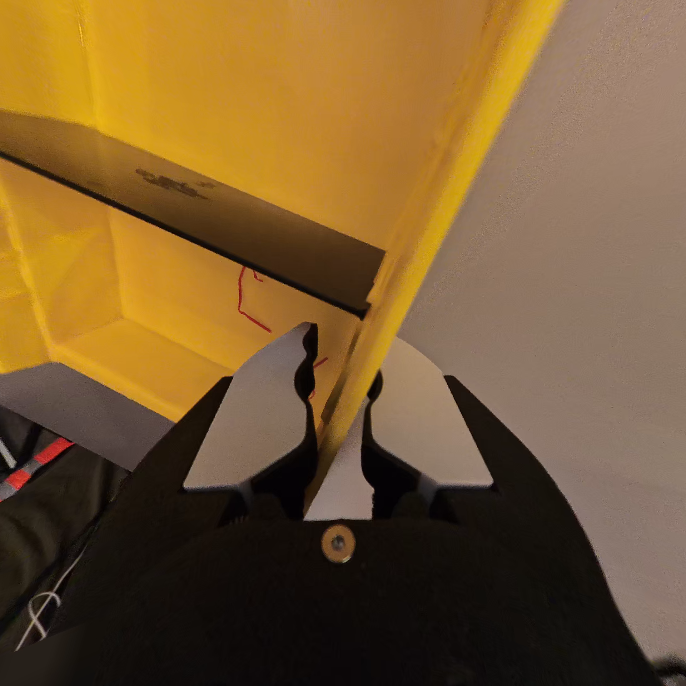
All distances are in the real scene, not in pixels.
Distance, pixel (x=99, y=492) to pixel (x=621, y=195)? Tell me briefly. -> Straight-line distance, pixel (x=99, y=492) to pixel (x=621, y=195): 0.618m.
is pixel (x=621, y=195) nearer to camera compared to pixel (x=541, y=413) -> Yes
How far does pixel (x=541, y=413) sit from pixel (x=601, y=243)? Answer in a sentence. -> The vector from pixel (x=601, y=243) to pixel (x=541, y=413) has a length of 0.092m.
Tell me how far into the scene pixel (x=518, y=287) sits, measured from the camera. Tell me briefly. -> Measured from the camera, pixel (x=518, y=287) is 0.139m away.
Farther one, pixel (x=99, y=492) or pixel (x=581, y=441)? Tell me briefly. -> For pixel (x=99, y=492) versus pixel (x=581, y=441), the deeper object is pixel (x=99, y=492).
